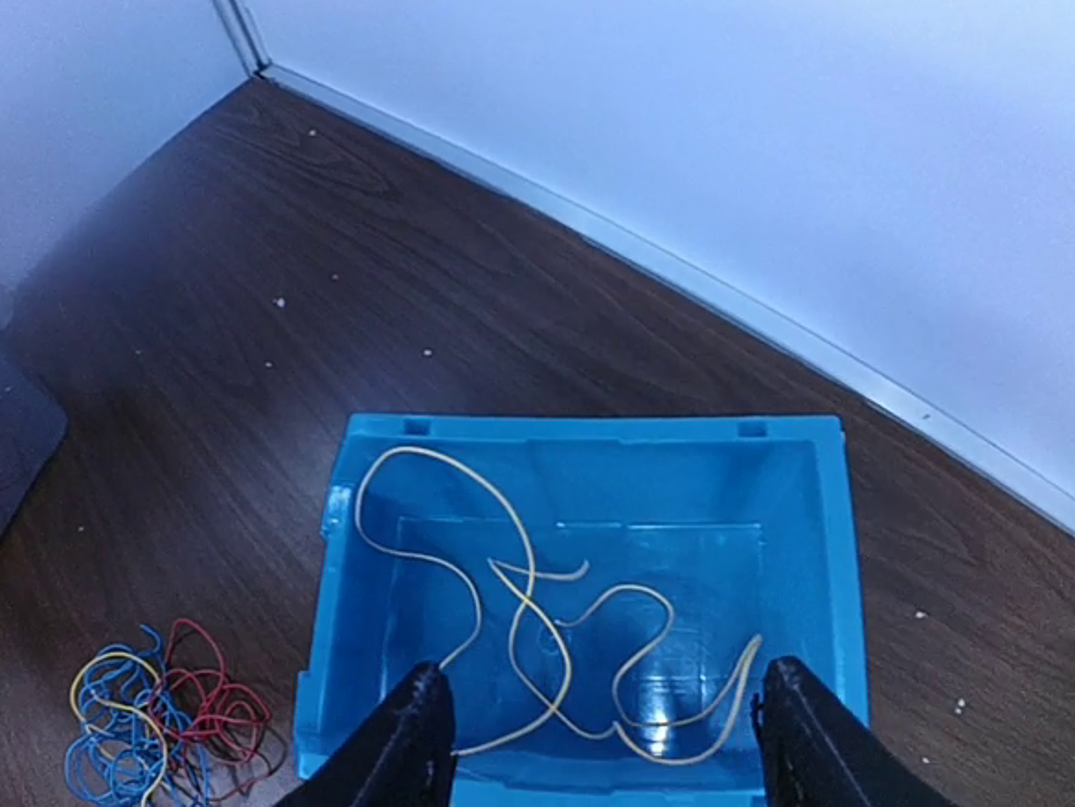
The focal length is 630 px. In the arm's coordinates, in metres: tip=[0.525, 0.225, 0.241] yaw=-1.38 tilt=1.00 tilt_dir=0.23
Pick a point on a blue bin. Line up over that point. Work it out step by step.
Blue bin: at (724, 513)
Where the gripper would land: (630, 718)
Offset right in the image ≈ 0.052 m
Offset up in the image ≈ 0.102 m
Image right, in the arm's axes = (cos(yaw), sin(yaw)) = (cos(-1.38), sin(-1.38)) = (0.190, -0.982)
Image up, in the arm's axes = (-sin(yaw), cos(yaw)) = (0.982, 0.190)
Move = offset right × image right + offset up × image up = 0.052 × (0.190, -0.982) + 0.102 × (0.982, 0.190) = (0.110, -0.032) m
Goal = tip + move = (0.525, 0.225) + (0.110, -0.032) = (0.635, 0.193) m
Length of the move = √(0.110² + (-0.032)²) = 0.115 m
Lined up to begin with (within 0.02 m)? 0.115 ≥ 0.02, so no
